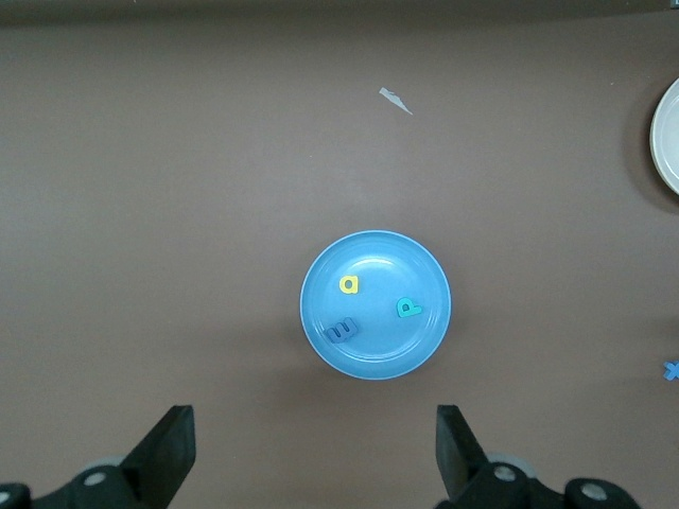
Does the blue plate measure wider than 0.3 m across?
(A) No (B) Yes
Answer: A
